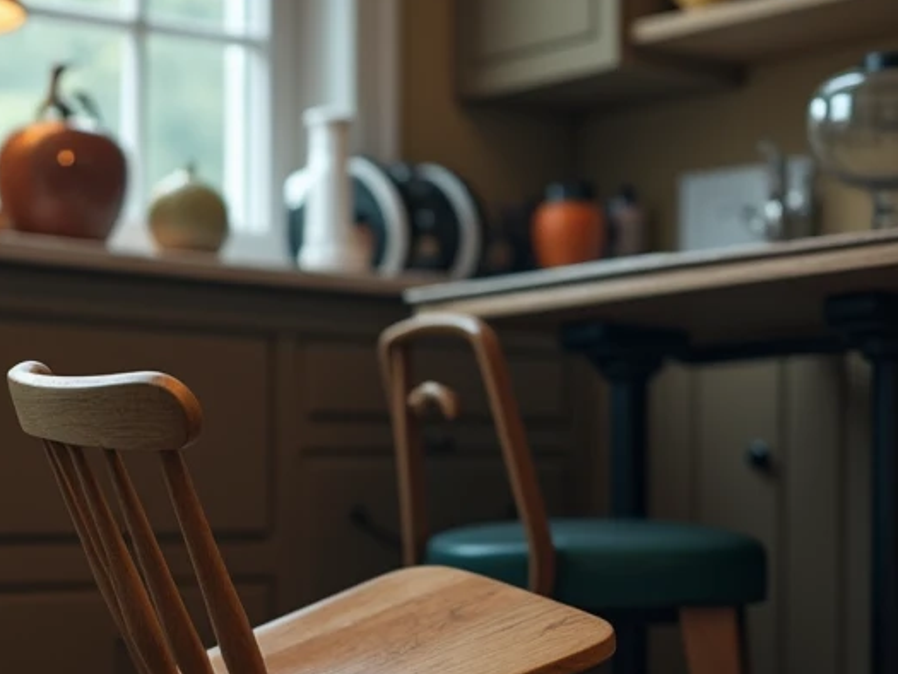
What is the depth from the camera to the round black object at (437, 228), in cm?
351.0
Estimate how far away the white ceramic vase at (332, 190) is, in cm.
337.1
